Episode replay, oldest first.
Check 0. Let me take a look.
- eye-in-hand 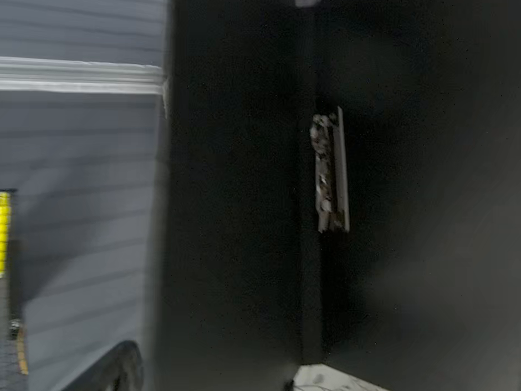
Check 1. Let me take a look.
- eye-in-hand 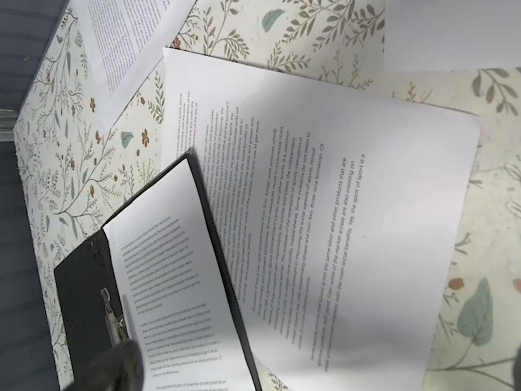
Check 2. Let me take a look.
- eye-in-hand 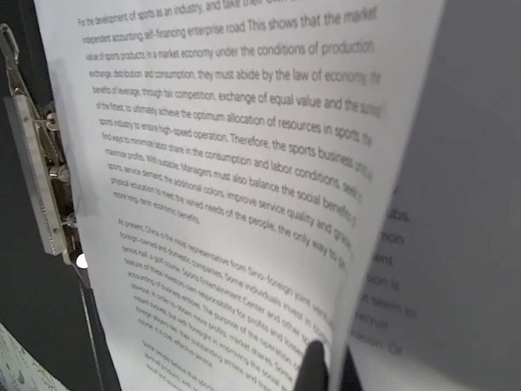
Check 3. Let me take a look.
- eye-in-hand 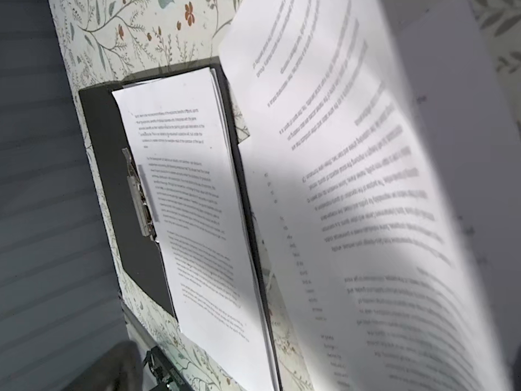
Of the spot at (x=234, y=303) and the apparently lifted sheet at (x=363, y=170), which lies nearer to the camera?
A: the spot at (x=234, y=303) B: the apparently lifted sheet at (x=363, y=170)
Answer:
B
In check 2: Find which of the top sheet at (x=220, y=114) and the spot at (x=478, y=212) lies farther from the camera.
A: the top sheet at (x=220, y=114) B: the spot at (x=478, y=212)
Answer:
A
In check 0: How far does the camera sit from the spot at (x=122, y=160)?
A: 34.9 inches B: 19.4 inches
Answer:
A
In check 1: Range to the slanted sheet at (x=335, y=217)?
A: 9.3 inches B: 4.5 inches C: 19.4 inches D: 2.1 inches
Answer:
A
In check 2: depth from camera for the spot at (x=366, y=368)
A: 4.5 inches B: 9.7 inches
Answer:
A
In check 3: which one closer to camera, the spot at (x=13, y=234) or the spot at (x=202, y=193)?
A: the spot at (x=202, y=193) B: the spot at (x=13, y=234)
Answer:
A
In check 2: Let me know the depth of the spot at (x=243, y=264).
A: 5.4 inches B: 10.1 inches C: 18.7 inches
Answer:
A
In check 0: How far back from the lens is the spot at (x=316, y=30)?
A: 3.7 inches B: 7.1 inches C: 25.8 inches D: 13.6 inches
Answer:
D
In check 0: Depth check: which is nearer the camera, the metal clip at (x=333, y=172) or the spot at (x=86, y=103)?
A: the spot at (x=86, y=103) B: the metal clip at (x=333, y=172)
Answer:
B
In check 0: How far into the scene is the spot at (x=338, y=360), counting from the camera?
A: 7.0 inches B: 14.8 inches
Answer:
B
